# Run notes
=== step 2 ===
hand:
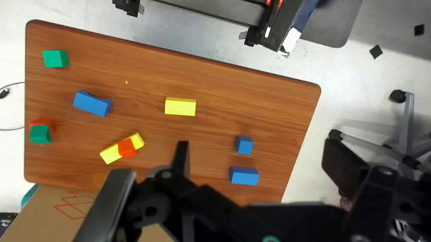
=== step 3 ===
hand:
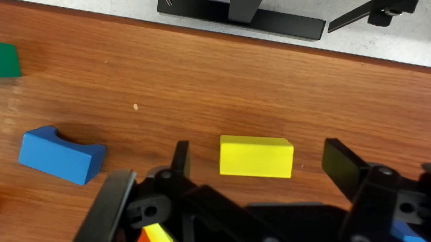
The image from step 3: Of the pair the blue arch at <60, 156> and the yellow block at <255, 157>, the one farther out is the blue arch.
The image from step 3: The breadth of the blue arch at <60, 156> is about 3.4cm.
